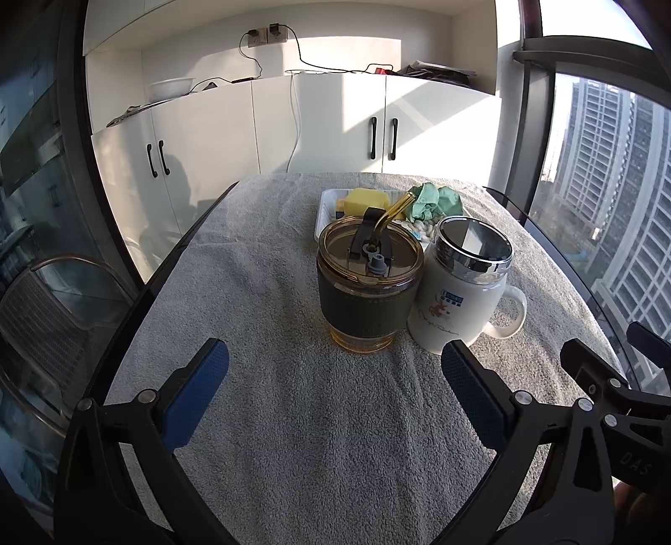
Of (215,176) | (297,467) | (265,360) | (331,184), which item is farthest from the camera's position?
(215,176)

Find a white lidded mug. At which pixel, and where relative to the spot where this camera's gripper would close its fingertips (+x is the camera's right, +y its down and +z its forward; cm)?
(461, 294), offset (10.5, -1.3, 6.1)

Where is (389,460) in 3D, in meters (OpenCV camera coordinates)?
(0.046, 0.156, 0.163)

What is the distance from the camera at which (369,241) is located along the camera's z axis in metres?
0.214

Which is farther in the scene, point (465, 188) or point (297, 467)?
point (465, 188)

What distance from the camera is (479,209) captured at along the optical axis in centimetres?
51.0

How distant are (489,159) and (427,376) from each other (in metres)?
0.785

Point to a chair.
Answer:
(50, 319)

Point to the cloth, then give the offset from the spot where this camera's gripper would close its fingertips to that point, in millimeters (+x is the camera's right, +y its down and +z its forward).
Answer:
(436,201), offset (158, -135, 234)

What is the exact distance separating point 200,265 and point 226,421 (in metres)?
0.250

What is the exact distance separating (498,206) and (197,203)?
0.949 m

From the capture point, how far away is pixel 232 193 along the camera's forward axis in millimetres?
583

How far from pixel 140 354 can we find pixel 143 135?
2.736ft

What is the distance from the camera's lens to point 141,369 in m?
0.218

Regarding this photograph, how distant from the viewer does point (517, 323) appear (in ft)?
0.669

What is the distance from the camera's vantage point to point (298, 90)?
1.972 ft

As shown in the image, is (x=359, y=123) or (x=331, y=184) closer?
(x=331, y=184)

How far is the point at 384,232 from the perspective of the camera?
8.87 inches

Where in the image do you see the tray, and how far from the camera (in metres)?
[325, 206], 0.453 metres

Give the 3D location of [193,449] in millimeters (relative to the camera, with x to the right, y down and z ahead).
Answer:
(-123, 161, 161)

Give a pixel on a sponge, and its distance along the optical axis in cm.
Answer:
(363, 199), 40.4 cm

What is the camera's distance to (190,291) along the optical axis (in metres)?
0.318
